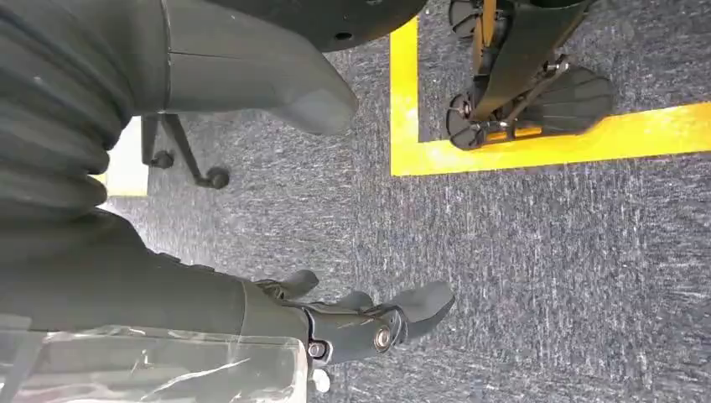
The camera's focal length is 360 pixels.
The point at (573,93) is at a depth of 20.5 inches.
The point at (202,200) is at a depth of 45.0 inches.
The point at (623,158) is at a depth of 19.6 inches.
